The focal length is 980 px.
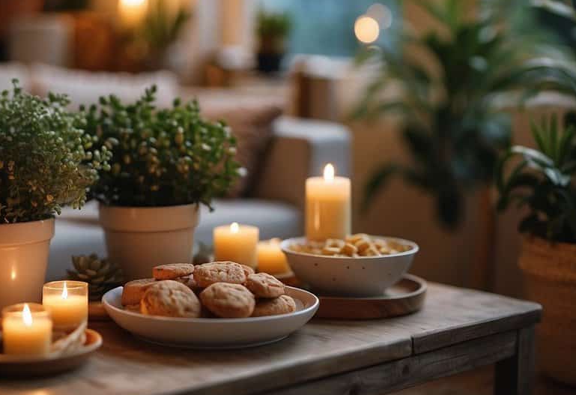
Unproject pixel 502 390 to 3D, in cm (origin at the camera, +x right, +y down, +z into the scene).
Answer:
(41, 37, 192)

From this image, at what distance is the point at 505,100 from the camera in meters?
3.44

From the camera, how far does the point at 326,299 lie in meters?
1.78

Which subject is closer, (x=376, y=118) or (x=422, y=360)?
(x=422, y=360)

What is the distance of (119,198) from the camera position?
1.88 metres

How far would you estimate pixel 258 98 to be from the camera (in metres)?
3.15

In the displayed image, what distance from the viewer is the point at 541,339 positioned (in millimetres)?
2728

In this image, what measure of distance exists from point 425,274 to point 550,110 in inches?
34.9

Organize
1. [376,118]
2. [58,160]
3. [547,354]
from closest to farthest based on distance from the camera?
[58,160], [547,354], [376,118]

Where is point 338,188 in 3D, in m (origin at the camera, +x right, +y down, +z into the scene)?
(0.10, -0.02, 1.98)

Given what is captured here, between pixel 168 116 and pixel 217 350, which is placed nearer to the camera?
pixel 217 350

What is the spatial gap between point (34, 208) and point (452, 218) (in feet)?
6.28

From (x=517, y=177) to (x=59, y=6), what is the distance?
2564 mm

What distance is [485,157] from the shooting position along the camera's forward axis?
3267mm

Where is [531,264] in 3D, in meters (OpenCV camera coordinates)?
(0.65, 0.18, 2.64)

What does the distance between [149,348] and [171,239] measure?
351mm

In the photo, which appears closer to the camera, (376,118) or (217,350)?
(217,350)

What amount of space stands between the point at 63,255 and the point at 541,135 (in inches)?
50.2

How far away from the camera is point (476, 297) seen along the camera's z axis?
1.97 meters

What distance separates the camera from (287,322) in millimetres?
1547

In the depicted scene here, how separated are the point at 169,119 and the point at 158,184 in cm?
13

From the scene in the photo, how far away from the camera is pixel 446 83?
10.7 feet

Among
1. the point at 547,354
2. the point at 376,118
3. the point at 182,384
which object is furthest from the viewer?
the point at 376,118
